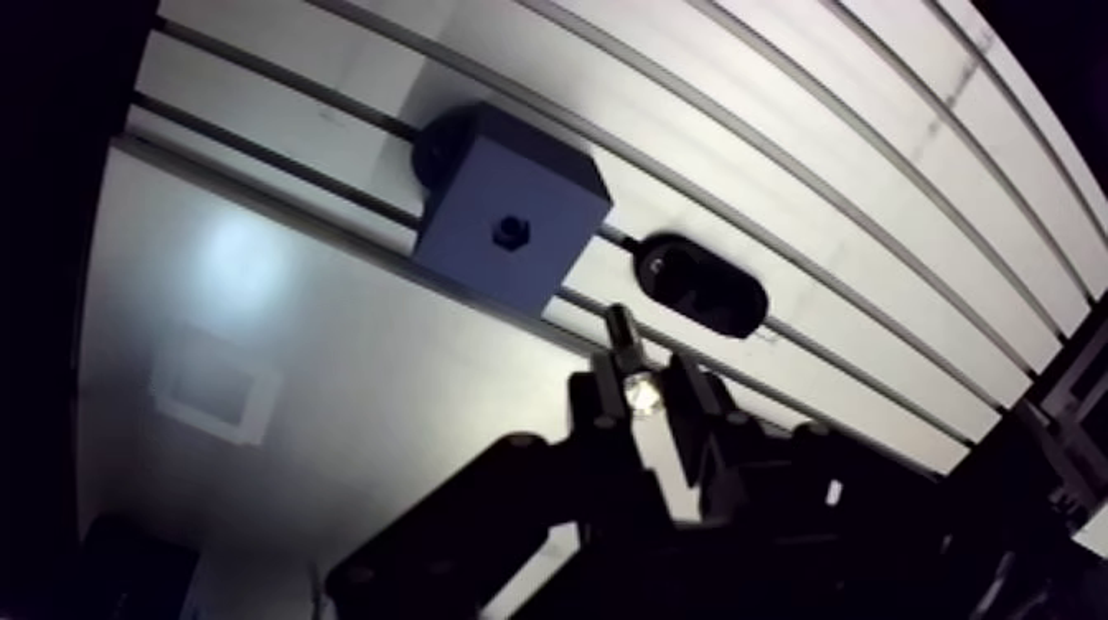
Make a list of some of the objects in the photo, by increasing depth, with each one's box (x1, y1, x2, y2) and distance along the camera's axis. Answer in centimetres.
blue block with hole: [412, 104, 612, 317]; 30.2 cm
black oval plastic part: [411, 106, 480, 191]; 34.5 cm
black oval plastic part: [633, 234, 768, 338]; 39.4 cm

